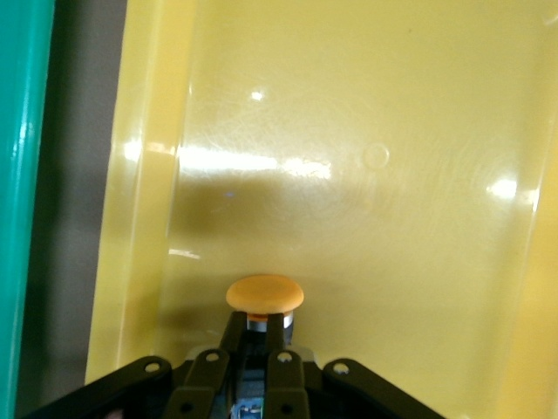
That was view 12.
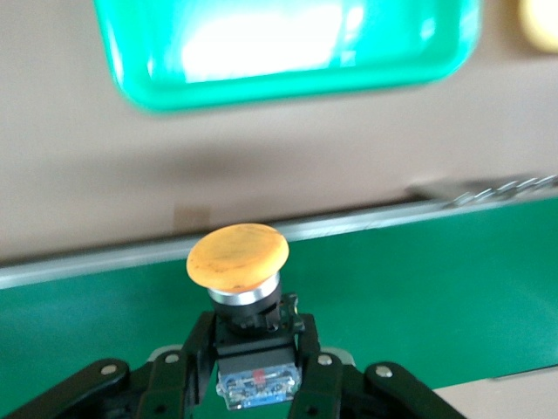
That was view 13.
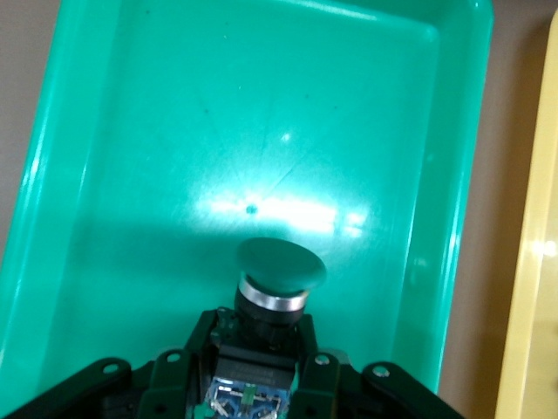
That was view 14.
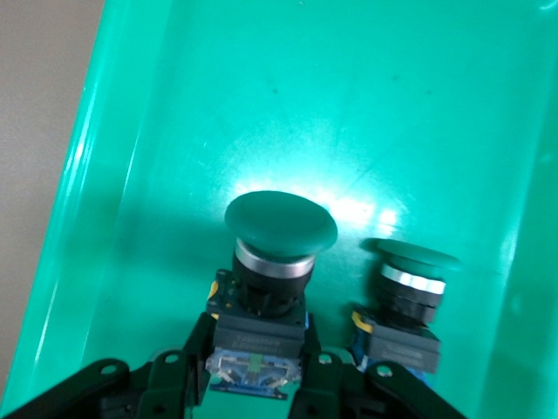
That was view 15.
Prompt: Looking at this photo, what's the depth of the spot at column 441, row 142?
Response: 18.3 cm

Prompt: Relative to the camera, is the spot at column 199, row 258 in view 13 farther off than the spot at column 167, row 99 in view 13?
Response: no

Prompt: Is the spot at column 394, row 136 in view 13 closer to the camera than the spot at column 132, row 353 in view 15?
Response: no

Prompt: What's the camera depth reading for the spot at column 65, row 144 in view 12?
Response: 17.0 cm

